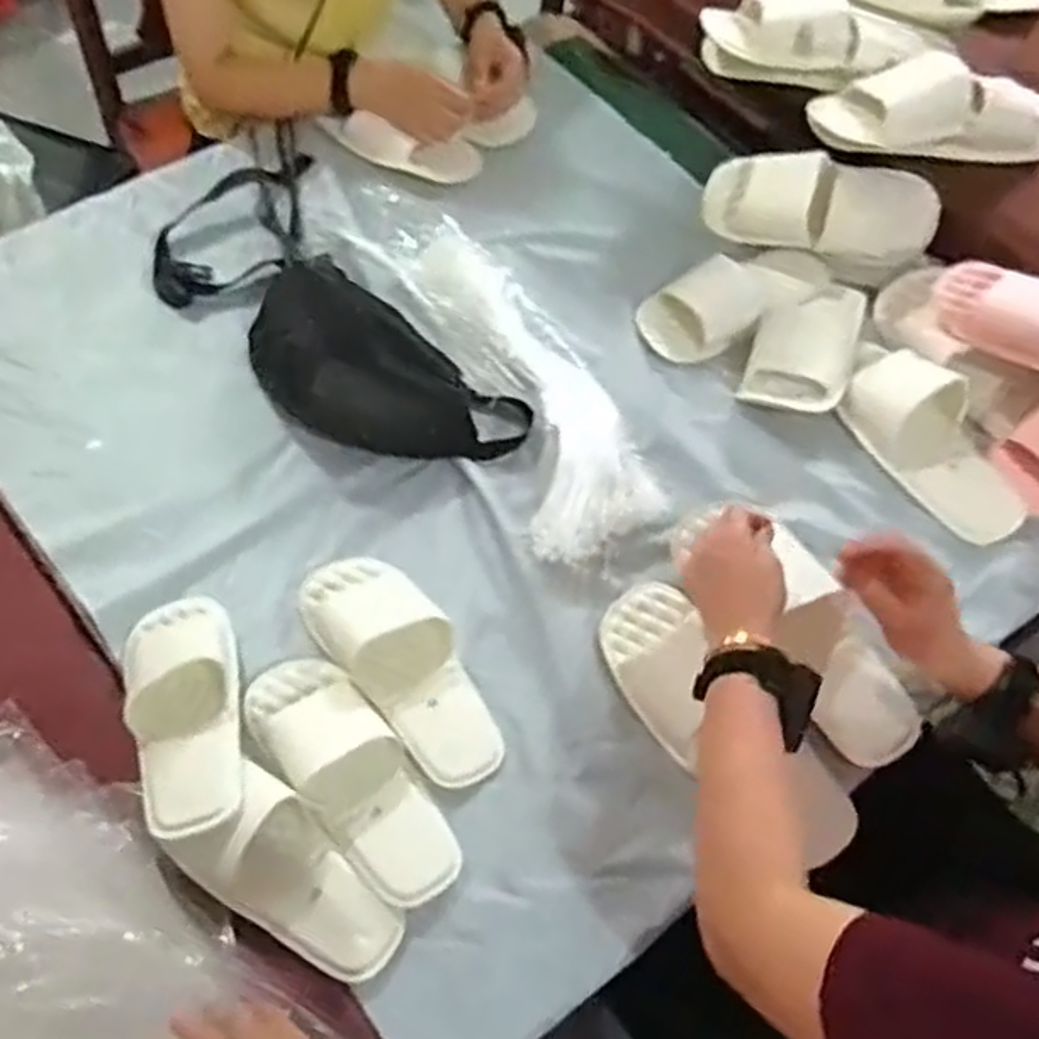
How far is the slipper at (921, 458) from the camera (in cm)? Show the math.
Opposite edges: (859, 364), (1025, 524)
Physical size across the view ≈ 22.6 cm
Size in the image = √((1025 - 859)² + (524 - 364)²) = 231 px
Focal length ≈ 970 px
Distance from the camera = focal length × physical size / size in the image = 970 × 22.6 / 231 = 94.9 cm
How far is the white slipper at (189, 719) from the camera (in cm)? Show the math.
Opposite edges: (180, 599), (188, 837)
Physical size across the view ≈ 19.8 cm
Size in the image = √((188 - 180)² + (837 - 599)²) = 238 px
Distance from the camera = focal length × physical size / size in the image = 970 × 19.8 / 238 = 80.7 cm
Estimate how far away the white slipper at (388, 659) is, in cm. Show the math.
Opposite edges: (324, 565), (496, 772)
Physical size across the view ≈ 23.1 cm
Size in the image = √((496 - 324)² + (772 - 565)²) = 269 px
Distance from the camera = focal length × physical size / size in the image = 970 × 23.1 / 269 = 83.3 cm
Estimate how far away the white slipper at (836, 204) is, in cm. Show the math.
Opposite edges: (705, 184), (937, 226)
Physical size across the view ≈ 25.4 cm
Size in the image = √((937 - 705)² + (226 - 184)²) = 236 px
Distance from the camera = focal length × physical size / size in the image = 970 × 25.4 / 236 = 104.4 cm
